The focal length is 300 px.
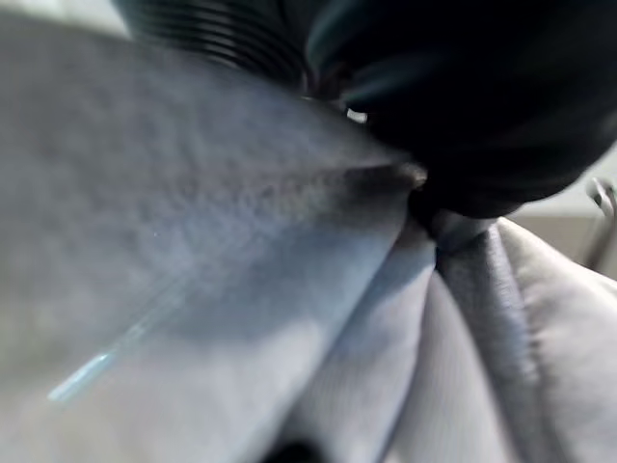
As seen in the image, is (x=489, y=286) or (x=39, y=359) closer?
(x=39, y=359)

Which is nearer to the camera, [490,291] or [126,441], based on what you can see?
[126,441]

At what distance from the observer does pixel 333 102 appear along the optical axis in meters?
0.078

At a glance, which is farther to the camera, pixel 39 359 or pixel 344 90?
pixel 344 90

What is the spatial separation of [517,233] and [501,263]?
0.013 m

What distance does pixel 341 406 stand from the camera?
0.060 metres

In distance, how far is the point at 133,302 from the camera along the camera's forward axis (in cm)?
5.6

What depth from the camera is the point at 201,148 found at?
6.3 centimetres

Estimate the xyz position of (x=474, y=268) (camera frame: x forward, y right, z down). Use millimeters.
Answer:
(82, 44, 6)

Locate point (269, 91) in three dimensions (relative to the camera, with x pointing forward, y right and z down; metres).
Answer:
(0.067, -0.010, -0.035)

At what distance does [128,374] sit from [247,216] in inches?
1.43

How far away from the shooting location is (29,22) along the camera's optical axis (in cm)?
4.7

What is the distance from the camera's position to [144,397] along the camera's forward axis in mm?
50

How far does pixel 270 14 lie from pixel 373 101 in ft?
0.094

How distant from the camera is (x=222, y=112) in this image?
0.064m

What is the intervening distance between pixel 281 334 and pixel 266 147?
40 millimetres

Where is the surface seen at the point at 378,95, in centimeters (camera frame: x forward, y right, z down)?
(6.5, 1.4, -3.3)

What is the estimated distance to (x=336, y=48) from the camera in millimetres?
61

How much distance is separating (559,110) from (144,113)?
75 mm

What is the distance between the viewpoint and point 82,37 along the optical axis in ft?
0.165

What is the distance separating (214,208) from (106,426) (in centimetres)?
4.2
